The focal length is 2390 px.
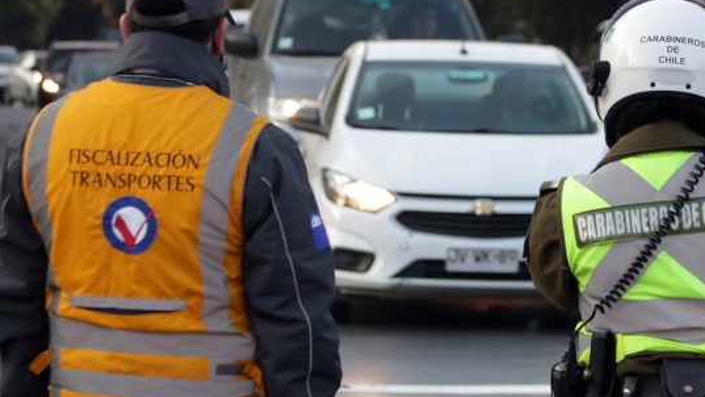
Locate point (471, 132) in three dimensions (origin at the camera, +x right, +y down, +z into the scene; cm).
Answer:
(71, -39, 1424)

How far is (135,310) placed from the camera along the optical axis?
14.2ft

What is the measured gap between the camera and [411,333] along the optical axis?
44.4 ft

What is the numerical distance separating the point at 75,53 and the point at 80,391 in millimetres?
36365

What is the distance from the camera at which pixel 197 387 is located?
14.2 feet

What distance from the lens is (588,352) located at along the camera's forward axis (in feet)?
14.2

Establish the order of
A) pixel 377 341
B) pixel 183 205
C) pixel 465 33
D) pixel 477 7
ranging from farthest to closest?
pixel 477 7
pixel 465 33
pixel 377 341
pixel 183 205

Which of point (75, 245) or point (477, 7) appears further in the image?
point (477, 7)

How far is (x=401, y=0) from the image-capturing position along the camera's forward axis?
20.1 meters

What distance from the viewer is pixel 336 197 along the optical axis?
44.5 ft

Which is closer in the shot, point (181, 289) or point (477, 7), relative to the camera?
point (181, 289)

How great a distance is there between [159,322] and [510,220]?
8.97 metres

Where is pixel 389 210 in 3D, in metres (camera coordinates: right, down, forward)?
(0.20, 0.07, 13.33)

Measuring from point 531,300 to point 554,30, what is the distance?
39.3 meters

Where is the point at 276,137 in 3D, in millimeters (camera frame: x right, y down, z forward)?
(-139, -112, 4400)

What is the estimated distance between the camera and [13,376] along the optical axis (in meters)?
4.48

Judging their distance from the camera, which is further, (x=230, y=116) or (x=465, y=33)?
(x=465, y=33)

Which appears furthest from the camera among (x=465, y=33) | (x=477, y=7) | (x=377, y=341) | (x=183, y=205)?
(x=477, y=7)

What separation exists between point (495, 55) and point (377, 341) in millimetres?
2784

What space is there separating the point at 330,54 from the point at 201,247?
1542 cm

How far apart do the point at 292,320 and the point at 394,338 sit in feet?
29.4

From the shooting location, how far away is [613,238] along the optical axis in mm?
4357

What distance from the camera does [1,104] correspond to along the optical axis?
65.6 m
